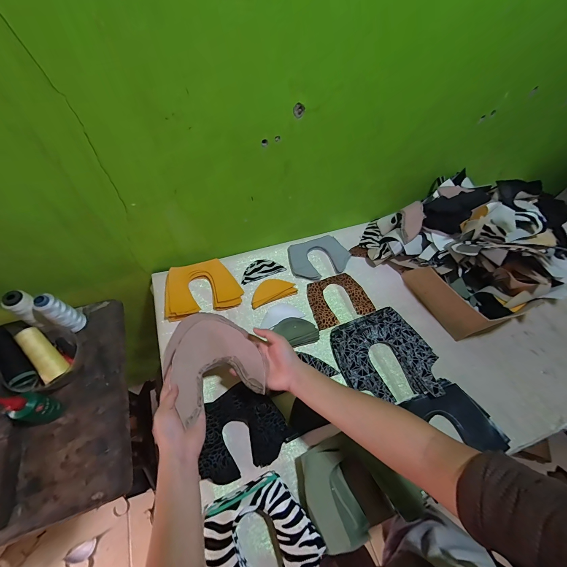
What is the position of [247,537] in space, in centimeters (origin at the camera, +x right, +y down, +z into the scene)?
(-5.7, 40.2, 42.9)

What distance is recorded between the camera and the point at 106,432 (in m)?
0.500

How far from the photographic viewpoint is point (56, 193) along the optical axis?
0.444m

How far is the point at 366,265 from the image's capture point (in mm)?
702

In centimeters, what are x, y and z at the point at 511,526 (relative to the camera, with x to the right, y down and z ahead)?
(18.8, 20.0, 22.3)

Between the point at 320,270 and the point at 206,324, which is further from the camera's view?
the point at 320,270

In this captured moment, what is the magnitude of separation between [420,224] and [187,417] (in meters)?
0.643

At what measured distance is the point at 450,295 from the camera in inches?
22.14

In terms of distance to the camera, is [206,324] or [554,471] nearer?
[206,324]

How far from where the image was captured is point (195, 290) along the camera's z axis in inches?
25.97

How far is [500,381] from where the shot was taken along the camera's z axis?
56.8 centimetres

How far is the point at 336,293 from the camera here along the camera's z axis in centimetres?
65.9

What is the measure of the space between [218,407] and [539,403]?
634mm

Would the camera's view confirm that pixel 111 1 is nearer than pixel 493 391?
Yes

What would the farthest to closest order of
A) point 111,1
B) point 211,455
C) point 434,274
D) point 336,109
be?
point 434,274
point 336,109
point 211,455
point 111,1

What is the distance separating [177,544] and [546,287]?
739 millimetres

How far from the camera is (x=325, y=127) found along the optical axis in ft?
1.720

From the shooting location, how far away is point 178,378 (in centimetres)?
44.3

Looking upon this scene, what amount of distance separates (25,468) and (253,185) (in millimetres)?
650

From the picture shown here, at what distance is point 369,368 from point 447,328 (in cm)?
21.8

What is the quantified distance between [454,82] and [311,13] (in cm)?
52.6

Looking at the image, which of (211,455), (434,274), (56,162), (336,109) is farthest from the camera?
(434,274)

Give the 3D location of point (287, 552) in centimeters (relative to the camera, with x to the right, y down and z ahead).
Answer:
(0.6, 39.2, 39.5)
